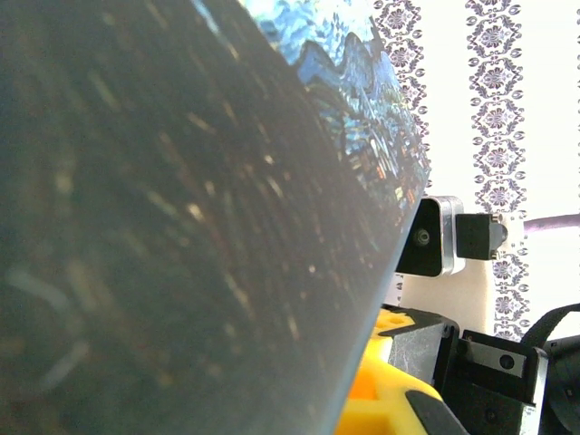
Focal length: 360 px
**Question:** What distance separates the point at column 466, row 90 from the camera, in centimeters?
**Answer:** 54.8

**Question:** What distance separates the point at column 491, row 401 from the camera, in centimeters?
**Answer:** 14.7

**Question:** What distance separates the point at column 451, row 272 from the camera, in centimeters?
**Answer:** 18.0

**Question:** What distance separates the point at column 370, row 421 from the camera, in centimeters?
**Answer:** 5.9

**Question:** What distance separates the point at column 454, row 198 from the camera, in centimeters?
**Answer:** 18.4

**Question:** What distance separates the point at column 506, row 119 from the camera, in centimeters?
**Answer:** 53.3

